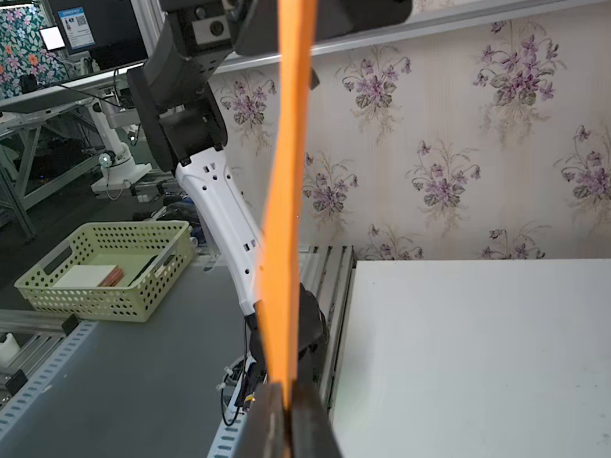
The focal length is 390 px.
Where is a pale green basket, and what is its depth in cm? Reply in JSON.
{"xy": [168, 249], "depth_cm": 76.1}
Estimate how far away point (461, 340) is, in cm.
55.1
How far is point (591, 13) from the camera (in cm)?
55.3
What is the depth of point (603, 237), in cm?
67.2
